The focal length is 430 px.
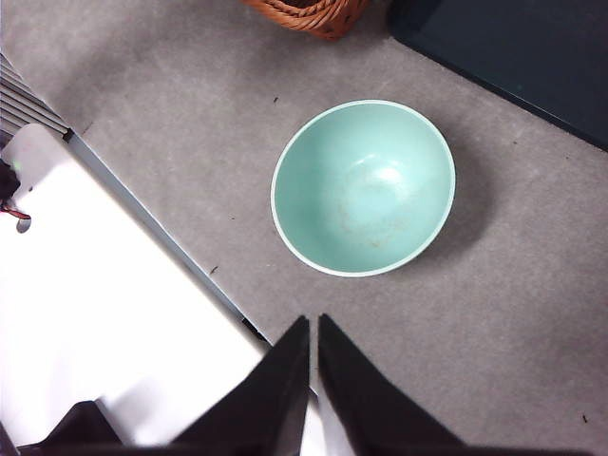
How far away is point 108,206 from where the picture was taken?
0.408m

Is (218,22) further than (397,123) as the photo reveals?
Yes

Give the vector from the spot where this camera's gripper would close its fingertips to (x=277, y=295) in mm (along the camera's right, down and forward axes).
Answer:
(-27, 24, 210)

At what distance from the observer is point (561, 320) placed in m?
0.268

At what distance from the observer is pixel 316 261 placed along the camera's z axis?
0.923 ft

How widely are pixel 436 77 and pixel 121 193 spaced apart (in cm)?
30.2

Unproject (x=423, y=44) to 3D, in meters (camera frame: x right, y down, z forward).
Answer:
(0.089, -0.146, 0.343)

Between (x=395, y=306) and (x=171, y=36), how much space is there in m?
0.351

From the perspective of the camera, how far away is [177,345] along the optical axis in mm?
347

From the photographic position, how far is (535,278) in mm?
278

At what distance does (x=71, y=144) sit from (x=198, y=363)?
0.907 ft

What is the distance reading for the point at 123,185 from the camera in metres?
0.411

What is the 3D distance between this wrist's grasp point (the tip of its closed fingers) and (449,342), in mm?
191

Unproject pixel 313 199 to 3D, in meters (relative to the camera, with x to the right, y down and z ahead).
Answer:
(0.001, -0.021, 0.327)

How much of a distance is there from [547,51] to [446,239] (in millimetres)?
154

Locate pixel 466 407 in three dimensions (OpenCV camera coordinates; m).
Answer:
(0.098, 0.114, 0.272)

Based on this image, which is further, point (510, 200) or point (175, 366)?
point (175, 366)

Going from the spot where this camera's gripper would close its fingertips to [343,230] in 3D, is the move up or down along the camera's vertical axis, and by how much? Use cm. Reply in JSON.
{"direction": "up", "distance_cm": 2.7}

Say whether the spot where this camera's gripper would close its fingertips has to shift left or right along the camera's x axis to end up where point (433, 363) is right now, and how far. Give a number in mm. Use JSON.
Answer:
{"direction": "right", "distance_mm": 80}

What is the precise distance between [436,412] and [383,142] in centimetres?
18.6

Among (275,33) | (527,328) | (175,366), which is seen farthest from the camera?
(275,33)

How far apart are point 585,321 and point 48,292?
43.8 cm

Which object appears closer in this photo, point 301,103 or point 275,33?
point 301,103

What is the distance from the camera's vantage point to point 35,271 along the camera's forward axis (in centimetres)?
41.6

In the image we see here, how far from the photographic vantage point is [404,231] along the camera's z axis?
30.5 centimetres

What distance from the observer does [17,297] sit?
415mm

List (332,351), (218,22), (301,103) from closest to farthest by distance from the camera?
(332,351) → (301,103) → (218,22)
